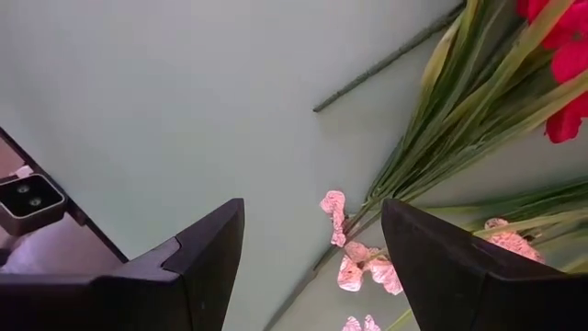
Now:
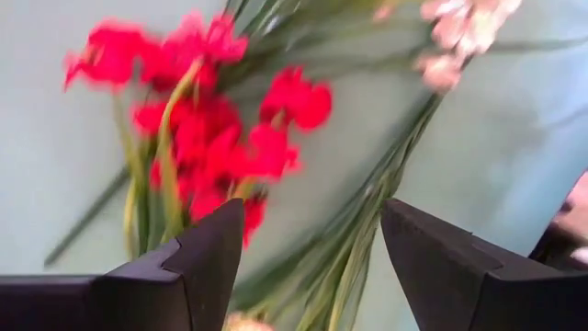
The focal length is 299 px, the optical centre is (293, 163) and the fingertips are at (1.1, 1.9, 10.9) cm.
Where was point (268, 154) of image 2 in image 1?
out of view
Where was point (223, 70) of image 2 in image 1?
out of view
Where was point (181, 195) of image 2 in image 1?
[549, 36]
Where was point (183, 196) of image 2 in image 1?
[551, 39]
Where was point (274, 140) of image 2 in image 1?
out of view
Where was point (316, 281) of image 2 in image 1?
out of view
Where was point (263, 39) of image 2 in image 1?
out of view
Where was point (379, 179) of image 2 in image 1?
out of view
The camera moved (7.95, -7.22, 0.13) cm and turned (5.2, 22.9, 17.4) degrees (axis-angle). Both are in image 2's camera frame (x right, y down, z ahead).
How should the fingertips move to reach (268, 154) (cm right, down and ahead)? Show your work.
Match in image 1: out of view, so can't triangulate
Depth by eye ~ 13.7 cm
Right of the camera = (x - centre x) * depth / focal length = (268 - 293) * 13.7 / 299 = -1.1 cm
Down from the camera = (y - centre y) * depth / focal length = (154 - 163) * 13.7 / 299 = -0.4 cm
Offset = (right, down, depth) - fingertips = (-1.1, -0.4, 13.7) - (1.1, 1.9, 10.9) = (-2.2, -2.3, 2.8) cm
Between the fingers? no
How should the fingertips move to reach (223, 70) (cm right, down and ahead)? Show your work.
Match in image 1: out of view, so can't triangulate
Depth by eye ~ 15.3 cm
Right of the camera = (x - centre x) * depth / focal length = (223 - 293) * 15.3 / 299 = -3.6 cm
Down from the camera = (y - centre y) * depth / focal length = (70 - 163) * 15.3 / 299 = -4.8 cm
Offset = (right, down, depth) - fingertips = (-3.6, -4.8, 15.3) - (1.1, 1.9, 10.9) = (-4.7, -6.7, 4.4) cm
Between the fingers? no
